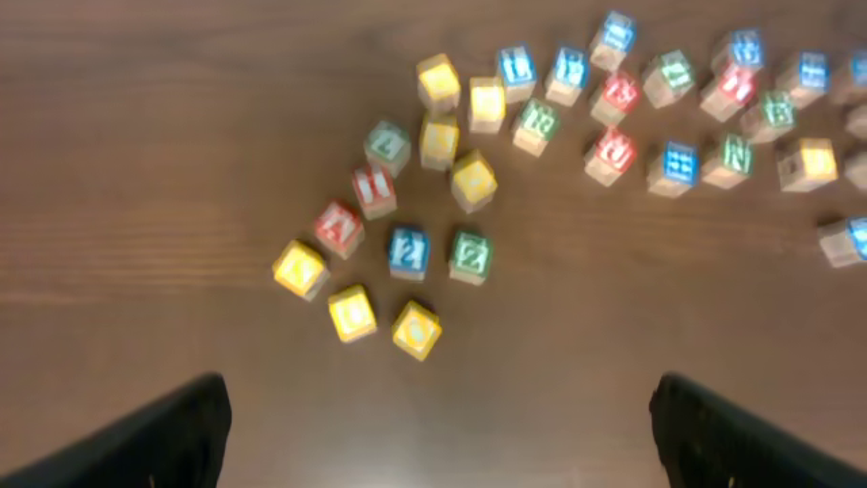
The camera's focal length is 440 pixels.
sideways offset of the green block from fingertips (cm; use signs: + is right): 2.9
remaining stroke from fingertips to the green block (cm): 25.4
